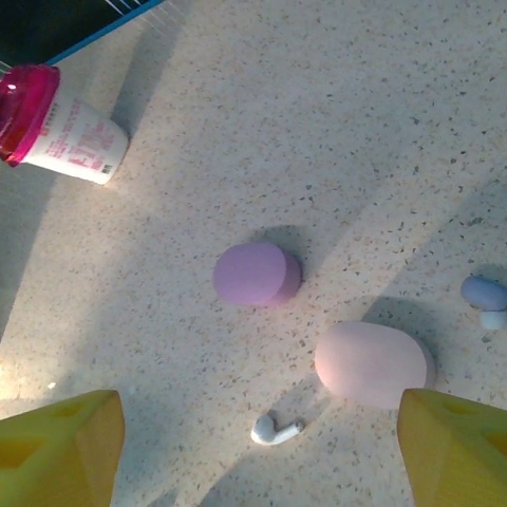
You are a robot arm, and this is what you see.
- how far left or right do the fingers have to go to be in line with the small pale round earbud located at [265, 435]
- 0.2 inches right
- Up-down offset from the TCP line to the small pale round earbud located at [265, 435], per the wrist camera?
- 5.2 inches down
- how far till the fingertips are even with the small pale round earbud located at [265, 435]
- about 4.2 inches
